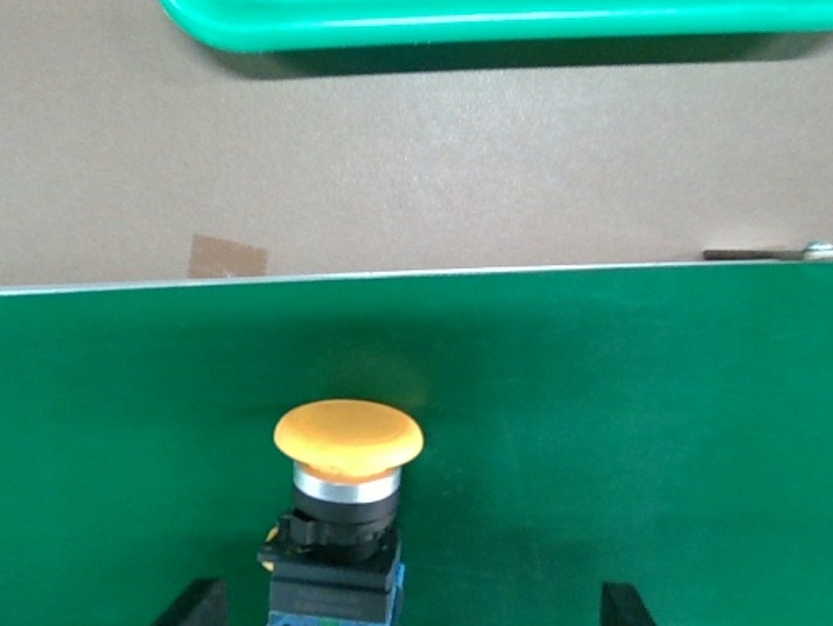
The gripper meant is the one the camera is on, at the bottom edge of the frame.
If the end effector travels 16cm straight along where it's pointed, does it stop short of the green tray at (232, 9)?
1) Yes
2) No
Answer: 2
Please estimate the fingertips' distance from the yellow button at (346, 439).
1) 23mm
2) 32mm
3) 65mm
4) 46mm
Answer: 4
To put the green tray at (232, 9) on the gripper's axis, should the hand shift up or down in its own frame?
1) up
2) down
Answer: 1
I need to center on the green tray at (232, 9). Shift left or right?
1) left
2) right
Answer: 1
